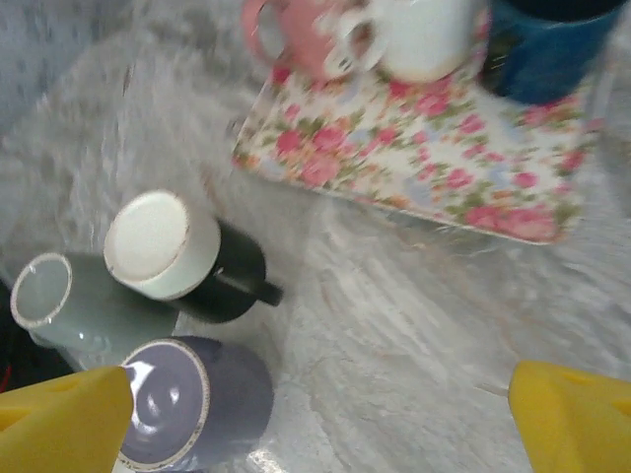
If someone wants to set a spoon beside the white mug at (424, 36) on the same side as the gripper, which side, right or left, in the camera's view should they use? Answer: Left
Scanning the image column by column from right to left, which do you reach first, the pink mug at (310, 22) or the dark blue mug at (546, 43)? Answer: The dark blue mug
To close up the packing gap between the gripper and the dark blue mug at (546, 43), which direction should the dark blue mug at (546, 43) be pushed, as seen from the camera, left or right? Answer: Left
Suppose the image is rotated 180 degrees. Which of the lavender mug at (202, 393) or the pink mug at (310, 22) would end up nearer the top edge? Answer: The lavender mug
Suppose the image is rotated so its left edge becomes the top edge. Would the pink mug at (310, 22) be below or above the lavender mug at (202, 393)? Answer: Below
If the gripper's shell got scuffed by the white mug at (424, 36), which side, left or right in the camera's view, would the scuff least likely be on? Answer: Left
